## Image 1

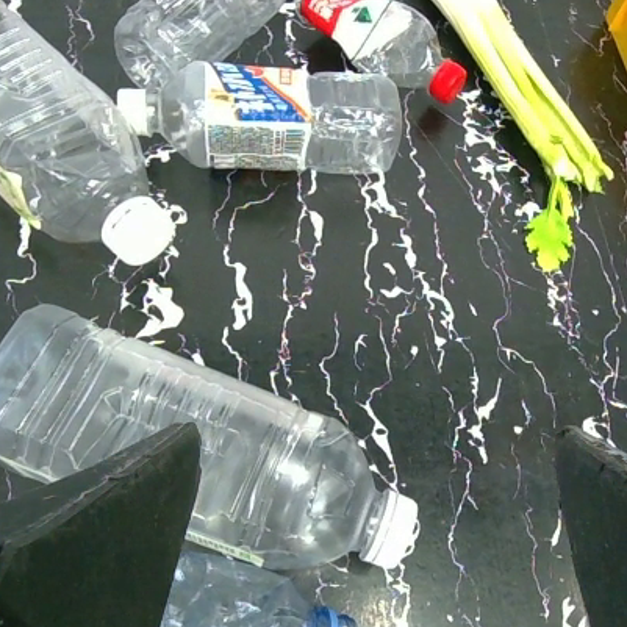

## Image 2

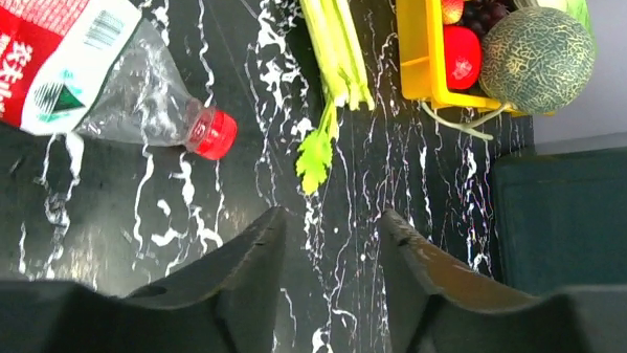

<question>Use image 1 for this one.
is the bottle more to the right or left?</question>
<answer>left</answer>
